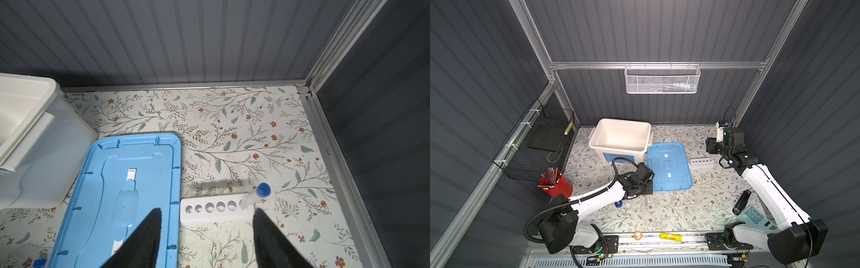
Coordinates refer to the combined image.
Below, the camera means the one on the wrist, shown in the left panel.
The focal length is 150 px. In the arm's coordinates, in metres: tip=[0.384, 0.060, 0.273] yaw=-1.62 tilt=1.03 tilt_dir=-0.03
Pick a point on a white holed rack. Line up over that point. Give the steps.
White holed rack: pixel (216, 216)
Spot straight below the gripper: (210, 227)
Offset right in the image ≈ 0.012 m
Offset up in the image ≈ 0.016 m
Image right, in the arm's axes = (cos(yaw), sin(yaw)) = (cos(-1.62), sin(-1.62)) = (-0.049, -0.999)
Image up, in the arm's axes = (-sin(yaw), cos(yaw)) = (0.999, -0.049)
Move = offset right × image right + offset up × image up = 0.012 × (-0.049, -0.999) + 0.016 × (0.999, -0.049) = (0.015, -0.013) m
New position = tip + move = (0.384, 0.060) + (0.015, -0.013) = (0.399, 0.047) m
Distance to move = √(0.015² + (-0.013)²) = 0.01985 m
Lined up before the move (within 0.02 m)? 0.01985 < 0.02, so yes
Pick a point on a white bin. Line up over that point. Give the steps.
White bin: pixel (46, 162)
Spot straight below the gripper: (210, 227)
Offset right in the image ≈ -0.323 m
Offset up in the image ≈ 0.104 m
Image right, in the arm's axes = (cos(yaw), sin(yaw)) = (cos(-1.62), sin(-1.62)) = (-0.049, -0.999)
Image up, in the arm's axes = (-sin(yaw), cos(yaw)) = (0.999, -0.049)
Move = offset right × image right + offset up × image up = -0.323 × (-0.049, -0.999) + 0.104 × (0.999, -0.049) = (0.120, 0.318) m
New position = tip + move = (0.384, 0.060) + (0.120, 0.318) = (0.504, 0.378) m
Distance to move = √(0.120² + 0.318²) = 0.340 m
Lined up before the move (within 0.02 m)? 0.340 ≥ 0.02, so no
